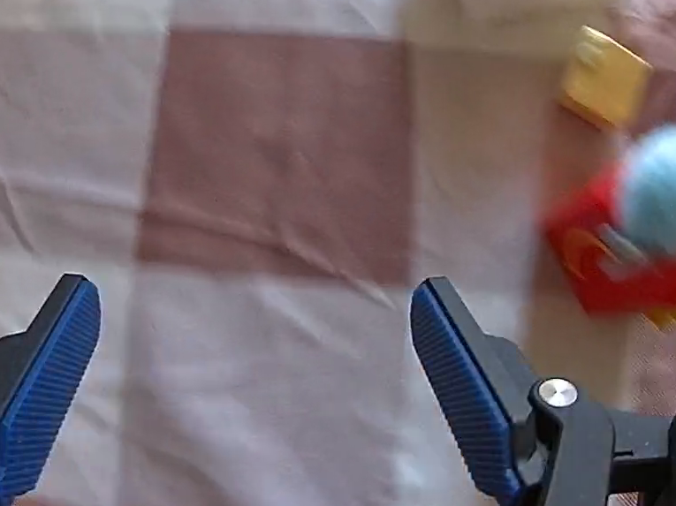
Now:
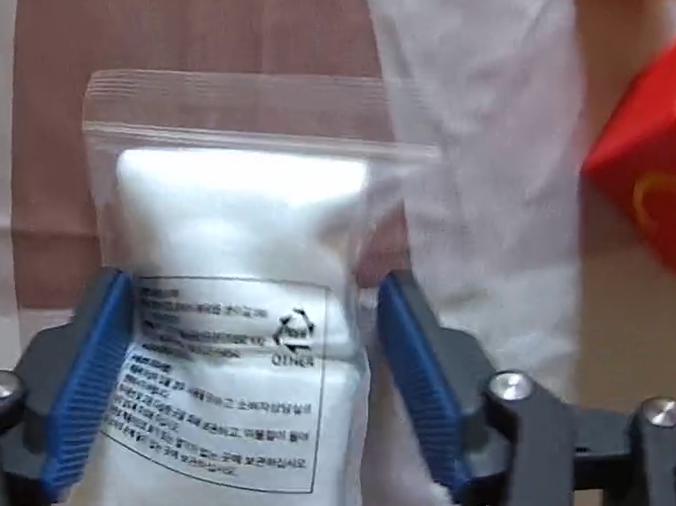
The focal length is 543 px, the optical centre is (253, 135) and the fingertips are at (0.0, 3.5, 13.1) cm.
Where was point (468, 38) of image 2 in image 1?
[473, 138]
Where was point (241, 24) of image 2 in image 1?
[327, 100]
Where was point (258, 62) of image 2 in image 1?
[335, 128]
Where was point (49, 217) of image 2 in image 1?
[174, 206]
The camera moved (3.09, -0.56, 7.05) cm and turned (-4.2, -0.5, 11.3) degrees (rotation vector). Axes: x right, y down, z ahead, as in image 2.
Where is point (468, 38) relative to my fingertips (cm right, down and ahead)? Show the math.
Same point in image 1: (473, 138)
Lens distortion: too large to triangulate
Depth by eye ≈ 13.8 cm
Right of the camera ≈ 5.9 cm
Down from the camera ≈ -2.7 cm
From the fingertips = (right, down, depth) − fingertips = (5.9, -2.7, 13.8) − (0.0, 3.5, 13.1) = (5.9, -6.2, 0.7) cm
Would closing now pinch that exact spot? no
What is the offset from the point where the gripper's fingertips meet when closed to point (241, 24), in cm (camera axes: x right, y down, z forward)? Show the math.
Same point in image 1: (327, 100)
Lens distortion: small
Without the rotation = (327, 100) rotated by (4.2, 0.5, -11.3) degrees = (320, 45)
Shift in x = 320 − 241 = 79 px
Pixels from centre = 320 − 253 = 67 px
Depth = (focal length × move right − pixels from centre × move ahead) ÷ shift = (543 × 3.09 − 67 × 7.05) ÷ 79 = (1677.87 − 472.35) ÷ 79 = 1205.52 ÷ 79 = 15.3 cm
Right of the camera = (x − centre x) × depth ÷ focal length = (241 − 253) × 15.3 ÷ 543 = -0.3 cm
Down from the camera = (y − centre y) × depth ÷ focal length = (24 − 135) × 15.3 ÷ 543 = -3.1 cm
From the fingertips = (right, down, depth) − fingertips = (-0.3, -3.1, 15.3) − (0.0, 3.5, 13.1) = (-0.3, -6.6, 2.2) cm
Would closing now pinch that exact spot? no
